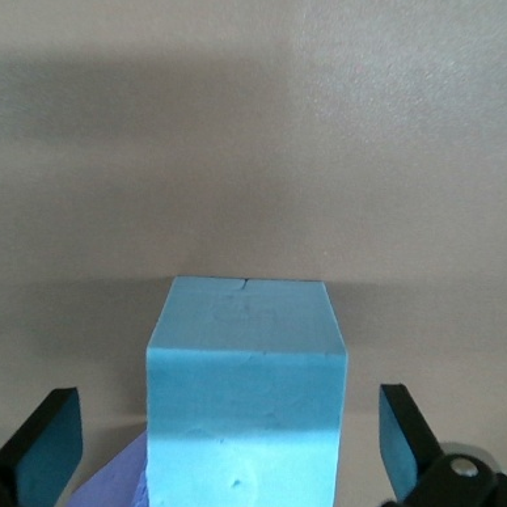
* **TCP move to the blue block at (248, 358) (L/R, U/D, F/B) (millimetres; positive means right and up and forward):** [6, 17, -11]
